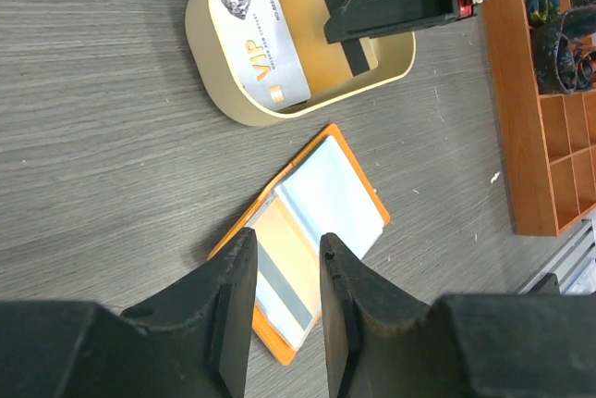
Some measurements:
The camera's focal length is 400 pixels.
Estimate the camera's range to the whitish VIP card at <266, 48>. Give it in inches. 10.9
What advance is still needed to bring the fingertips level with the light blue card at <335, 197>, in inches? 4.4
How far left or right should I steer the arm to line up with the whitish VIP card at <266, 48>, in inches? left by 0.6
